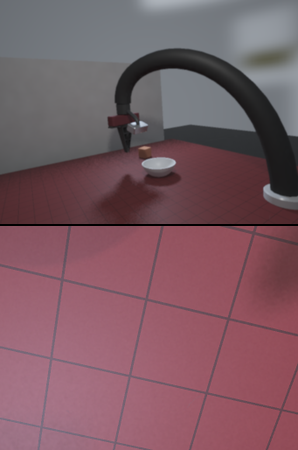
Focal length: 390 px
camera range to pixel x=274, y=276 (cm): 14.5
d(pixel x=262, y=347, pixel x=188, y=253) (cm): 4.7
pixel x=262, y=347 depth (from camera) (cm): 15.4
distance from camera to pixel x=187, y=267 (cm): 14.7
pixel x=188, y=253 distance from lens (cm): 14.5
